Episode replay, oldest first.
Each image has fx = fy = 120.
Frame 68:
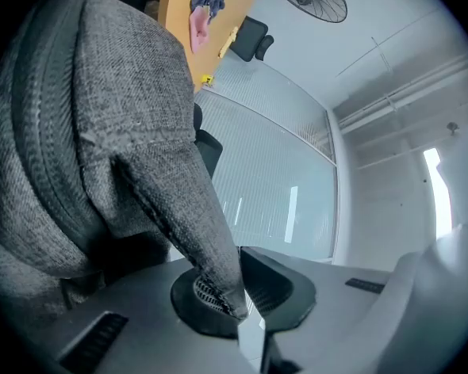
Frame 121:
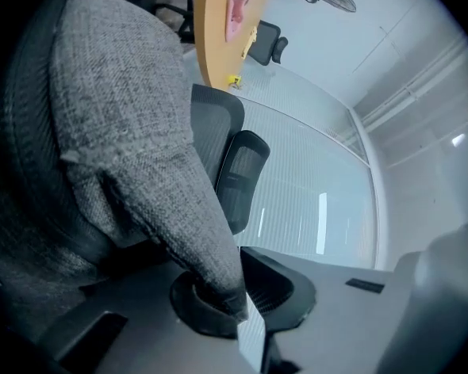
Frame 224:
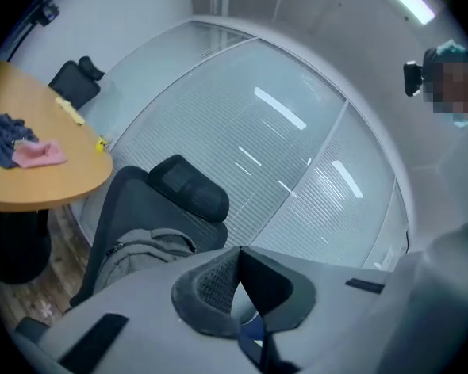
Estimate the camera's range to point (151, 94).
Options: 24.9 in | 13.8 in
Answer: 24.9 in
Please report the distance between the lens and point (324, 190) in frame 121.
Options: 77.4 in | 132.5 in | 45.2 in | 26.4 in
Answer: 26.4 in
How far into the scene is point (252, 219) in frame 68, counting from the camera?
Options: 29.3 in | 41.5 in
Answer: 29.3 in
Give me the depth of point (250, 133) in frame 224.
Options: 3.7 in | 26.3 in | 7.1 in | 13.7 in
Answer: 26.3 in
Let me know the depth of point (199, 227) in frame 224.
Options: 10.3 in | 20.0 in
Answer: 20.0 in
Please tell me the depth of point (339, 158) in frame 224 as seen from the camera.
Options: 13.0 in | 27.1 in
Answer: 27.1 in
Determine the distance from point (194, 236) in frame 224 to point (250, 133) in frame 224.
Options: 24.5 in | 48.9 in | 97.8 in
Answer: 24.5 in
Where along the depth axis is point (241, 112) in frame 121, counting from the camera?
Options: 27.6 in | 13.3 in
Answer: 13.3 in
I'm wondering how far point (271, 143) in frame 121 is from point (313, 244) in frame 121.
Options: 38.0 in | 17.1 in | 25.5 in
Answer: 25.5 in
